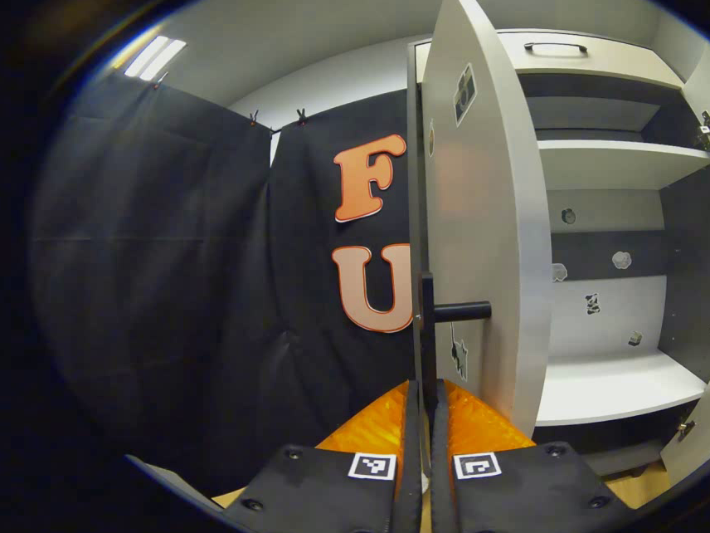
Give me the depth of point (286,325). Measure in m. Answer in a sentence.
Along the camera's viewing axis, point (286,325) is 0.869 metres out.
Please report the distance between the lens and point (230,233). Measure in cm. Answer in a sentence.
Point (230,233) has a depth from the camera of 80.2 centimetres.
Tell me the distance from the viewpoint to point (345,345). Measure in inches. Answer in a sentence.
Point (345,345) appears at a camera distance of 34.3 inches.
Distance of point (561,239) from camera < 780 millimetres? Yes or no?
Yes.
